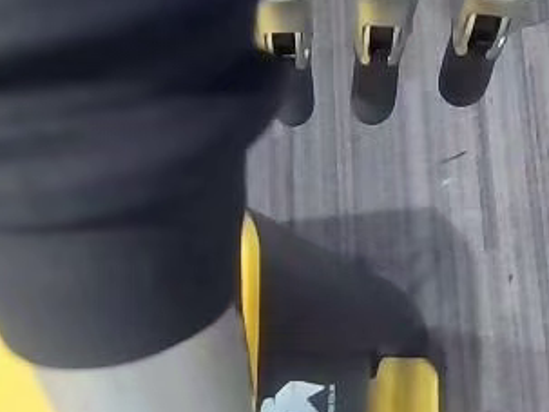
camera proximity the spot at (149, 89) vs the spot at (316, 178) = spot at (149, 89)
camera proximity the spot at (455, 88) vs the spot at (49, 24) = spot at (49, 24)
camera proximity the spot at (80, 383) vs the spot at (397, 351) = spot at (80, 383)
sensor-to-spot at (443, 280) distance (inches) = 24
